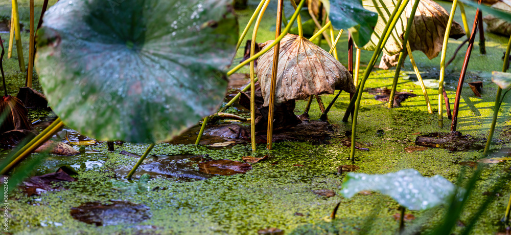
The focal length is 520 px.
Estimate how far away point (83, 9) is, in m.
0.990
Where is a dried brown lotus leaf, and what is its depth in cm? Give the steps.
Location: (302, 71)
Endpoints: (256, 68), (351, 76)
Apparent span = sqrt((351 - 256)^2 + (76 - 68)^2) = 95 px
Actual span: about 24.2 cm
Distance = focal length * actual span / apparent span = 520 * 24.2 / 95 = 132.5 cm
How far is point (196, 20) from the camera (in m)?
0.980
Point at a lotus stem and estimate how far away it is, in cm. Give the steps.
Location: (464, 70)
Endpoints: (450, 130), (480, 0)
Apparent span = sqrt((480 - 450)^2 + (130 - 0)^2) = 133 px
Actual span: about 36.3 cm
Distance = focal length * actual span / apparent span = 520 * 36.3 / 133 = 141.9 cm
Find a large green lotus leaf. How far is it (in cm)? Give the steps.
Location: (402, 187)
Endpoints: (344, 182), (453, 192)
Apparent span = sqrt((453 - 344)^2 + (192 - 182)^2) = 109 px
Actual span: about 19.0 cm
Distance = focal length * actual span / apparent span = 520 * 19.0 / 109 = 90.6 cm
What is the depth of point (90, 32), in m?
0.989
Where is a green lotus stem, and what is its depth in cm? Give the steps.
Location: (419, 79)
Endpoints: (407, 43), (432, 113)
Apparent span = sqrt((432 - 407)^2 + (113 - 43)^2) = 74 px
Actual span: about 22.7 cm
Distance = focal length * actual span / apparent span = 520 * 22.7 / 74 = 159.5 cm
